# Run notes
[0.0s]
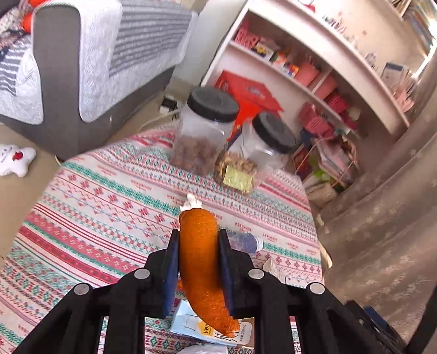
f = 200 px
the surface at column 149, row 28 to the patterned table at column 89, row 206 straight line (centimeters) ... 51.1
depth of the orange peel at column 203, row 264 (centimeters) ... 9.8
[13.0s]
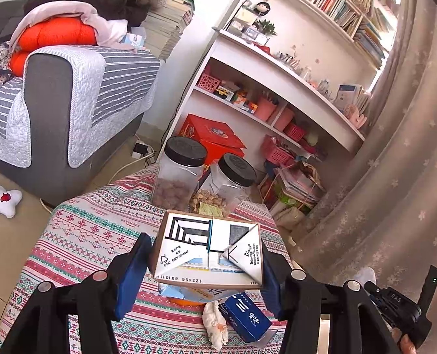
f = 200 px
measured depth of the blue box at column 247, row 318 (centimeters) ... 29.3
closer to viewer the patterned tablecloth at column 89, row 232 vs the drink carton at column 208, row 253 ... drink carton
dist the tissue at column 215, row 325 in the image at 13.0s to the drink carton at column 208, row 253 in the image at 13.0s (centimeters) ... 27.9
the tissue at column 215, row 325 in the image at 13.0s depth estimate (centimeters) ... 27.0
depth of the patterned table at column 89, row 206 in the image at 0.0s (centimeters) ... 27.3
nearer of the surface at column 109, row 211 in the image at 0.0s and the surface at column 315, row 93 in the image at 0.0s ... surface at column 109, row 211 in the image at 0.0s
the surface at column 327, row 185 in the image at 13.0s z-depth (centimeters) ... 112.0
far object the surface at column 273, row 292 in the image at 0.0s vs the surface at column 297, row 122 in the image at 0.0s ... surface at column 297, row 122 in the image at 0.0s
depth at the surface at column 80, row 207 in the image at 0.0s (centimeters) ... 26.3
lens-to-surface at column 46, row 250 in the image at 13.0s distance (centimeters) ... 22.5
